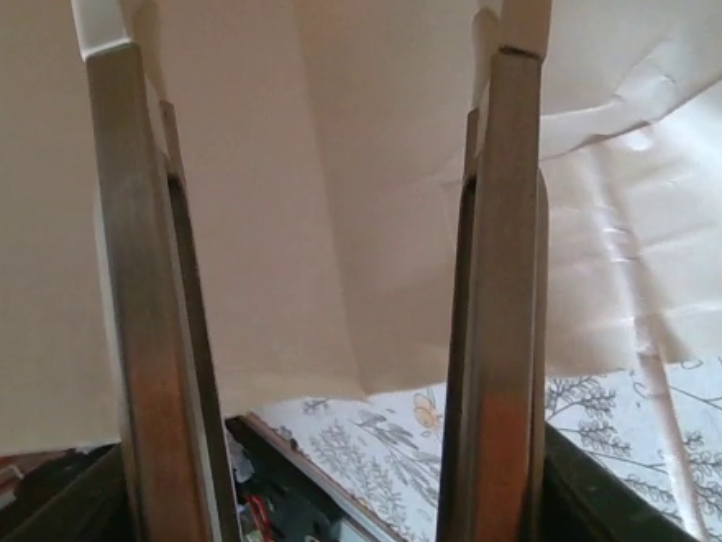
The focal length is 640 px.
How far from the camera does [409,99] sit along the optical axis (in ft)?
0.771

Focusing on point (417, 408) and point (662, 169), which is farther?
point (417, 408)

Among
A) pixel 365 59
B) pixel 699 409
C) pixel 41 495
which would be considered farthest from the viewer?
pixel 41 495

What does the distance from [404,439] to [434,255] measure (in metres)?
0.108

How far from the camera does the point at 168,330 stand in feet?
0.245

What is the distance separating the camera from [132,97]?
8.1cm

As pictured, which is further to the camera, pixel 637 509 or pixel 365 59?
pixel 365 59

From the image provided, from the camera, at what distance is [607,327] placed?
0.706 ft

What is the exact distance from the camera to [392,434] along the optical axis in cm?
32.2

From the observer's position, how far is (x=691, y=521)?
0.741 feet

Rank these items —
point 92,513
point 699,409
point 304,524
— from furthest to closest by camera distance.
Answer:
point 304,524, point 699,409, point 92,513

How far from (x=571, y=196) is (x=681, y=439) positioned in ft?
0.289

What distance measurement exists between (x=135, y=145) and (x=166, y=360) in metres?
0.028

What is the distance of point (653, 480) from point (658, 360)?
0.157 ft

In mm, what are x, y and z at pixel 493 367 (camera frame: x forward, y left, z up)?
(75, -15, -11)

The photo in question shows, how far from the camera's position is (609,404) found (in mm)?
231

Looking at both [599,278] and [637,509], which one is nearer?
[637,509]

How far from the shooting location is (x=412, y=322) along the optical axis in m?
0.271

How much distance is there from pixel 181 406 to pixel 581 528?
4.4 centimetres

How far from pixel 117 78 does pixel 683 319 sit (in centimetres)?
18.0

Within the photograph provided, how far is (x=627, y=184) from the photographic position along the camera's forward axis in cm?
19.5

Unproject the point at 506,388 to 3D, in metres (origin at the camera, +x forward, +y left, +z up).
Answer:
(0.074, -0.016, -0.013)

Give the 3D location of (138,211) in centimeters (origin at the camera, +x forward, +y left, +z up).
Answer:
(7.7, 2.8, 0.7)
